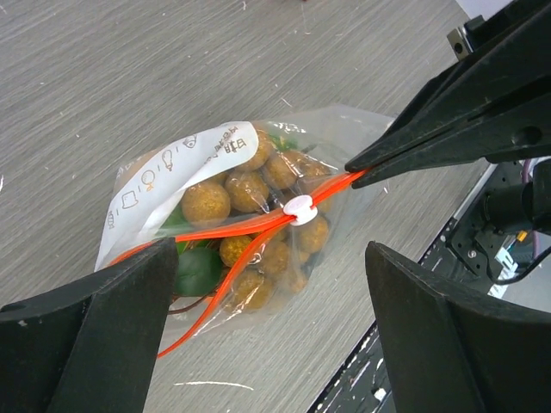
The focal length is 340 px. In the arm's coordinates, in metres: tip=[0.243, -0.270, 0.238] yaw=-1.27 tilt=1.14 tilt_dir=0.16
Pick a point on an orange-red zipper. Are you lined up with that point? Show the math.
Orange-red zipper: at (257, 226)
Spot straight below the gripper: (256, 252)
Error right in the picture ≈ -0.002 m
Error up in the picture ≈ 0.011 m
Picture right, in the arm's axes = (cos(yaw), sin(yaw)) = (cos(-1.27), sin(-1.27)) = (0.296, -0.955)
Picture up, in the arm's axes = (-sin(yaw), cos(yaw)) = (0.955, 0.296)
Move = error right × picture right + error up × picture up = -0.002 × (0.296, -0.955) + 0.011 × (0.955, 0.296) = (0.010, 0.005) m
Goal = tip + move = (0.243, -0.270) + (0.010, 0.005) = (0.253, -0.265) m
Length of the move = √(0.010² + 0.005²) = 0.011 m
Lined up (within 0.02 m)? 0.011 < 0.02, so yes
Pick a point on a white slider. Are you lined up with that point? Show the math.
White slider: at (299, 208)
Spot straight below the gripper: (256, 252)
Error right in the picture ≈ 0.018 m
Error up in the picture ≈ 0.021 m
Picture right, in the arm's axes = (cos(yaw), sin(yaw)) = (cos(-1.27), sin(-1.27)) = (0.296, -0.955)
Picture up, in the arm's axes = (-sin(yaw), cos(yaw)) = (0.955, 0.296)
Move = error right × picture right + error up × picture up = 0.018 × (0.296, -0.955) + 0.021 × (0.955, 0.296) = (0.025, -0.011) m
Goal = tip + move = (0.243, -0.270) + (0.025, -0.011) = (0.268, -0.281) m
Length of the move = √(0.025² + (-0.011)²) = 0.027 m
Lined up (within 0.02 m)? 0.027 ≥ 0.02, so no
